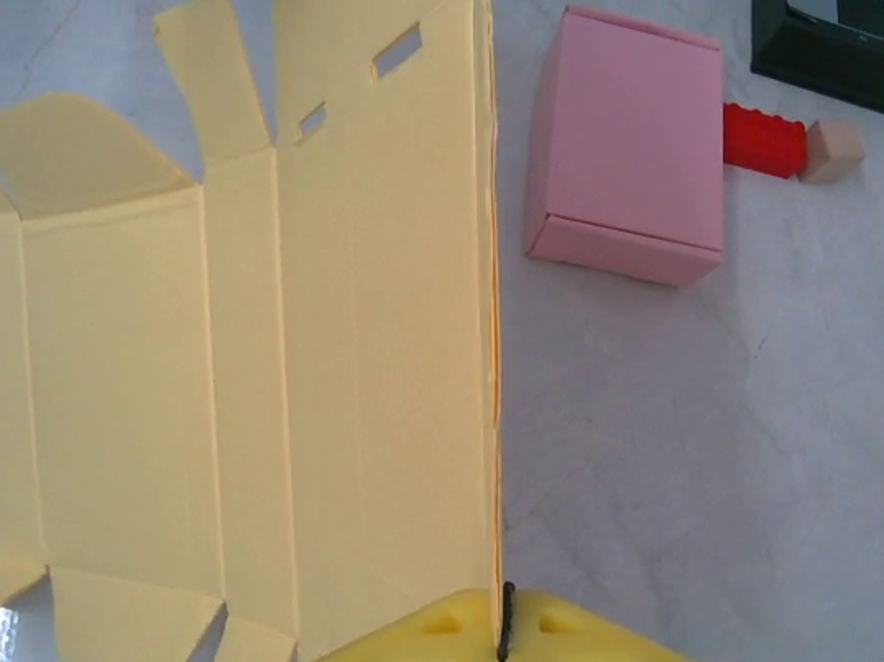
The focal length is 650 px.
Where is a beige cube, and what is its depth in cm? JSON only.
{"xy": [833, 148], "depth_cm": 42.0}
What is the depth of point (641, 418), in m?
0.368
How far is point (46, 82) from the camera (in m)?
0.339
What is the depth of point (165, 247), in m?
0.215
